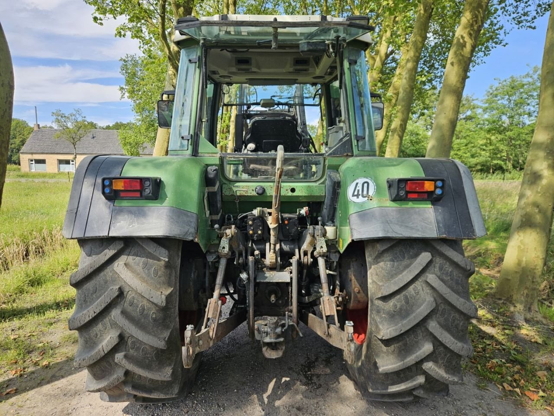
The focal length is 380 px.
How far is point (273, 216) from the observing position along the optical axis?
2584 millimetres

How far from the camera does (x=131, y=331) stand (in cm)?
221

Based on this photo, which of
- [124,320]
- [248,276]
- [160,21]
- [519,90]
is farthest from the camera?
[519,90]

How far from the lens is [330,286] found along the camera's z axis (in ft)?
9.43

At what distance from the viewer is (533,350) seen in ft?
12.3

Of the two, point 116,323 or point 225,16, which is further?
point 225,16

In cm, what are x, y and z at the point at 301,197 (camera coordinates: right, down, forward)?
(19, -8, 302)

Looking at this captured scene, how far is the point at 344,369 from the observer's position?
3.28 m

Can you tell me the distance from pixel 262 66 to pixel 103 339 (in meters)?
2.87

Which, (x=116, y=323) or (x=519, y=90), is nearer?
(x=116, y=323)

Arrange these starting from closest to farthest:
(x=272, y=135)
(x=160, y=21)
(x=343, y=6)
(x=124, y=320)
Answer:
1. (x=124, y=320)
2. (x=272, y=135)
3. (x=160, y=21)
4. (x=343, y=6)

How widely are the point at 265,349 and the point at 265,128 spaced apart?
2.62 m

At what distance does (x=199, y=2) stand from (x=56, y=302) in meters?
9.57

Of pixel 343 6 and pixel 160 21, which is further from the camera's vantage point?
pixel 343 6

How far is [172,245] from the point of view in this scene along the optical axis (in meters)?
2.32

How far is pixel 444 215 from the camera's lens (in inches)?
90.4

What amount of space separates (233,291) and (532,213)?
139 inches

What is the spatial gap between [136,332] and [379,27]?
1727 centimetres

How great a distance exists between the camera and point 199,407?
2740 mm

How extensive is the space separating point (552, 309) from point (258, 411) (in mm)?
3865

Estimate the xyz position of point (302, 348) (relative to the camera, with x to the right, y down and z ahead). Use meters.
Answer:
(0.24, 1.33, 3.65)

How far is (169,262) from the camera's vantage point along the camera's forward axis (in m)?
2.29

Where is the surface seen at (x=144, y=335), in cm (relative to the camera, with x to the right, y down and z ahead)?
(-77, 74, 223)
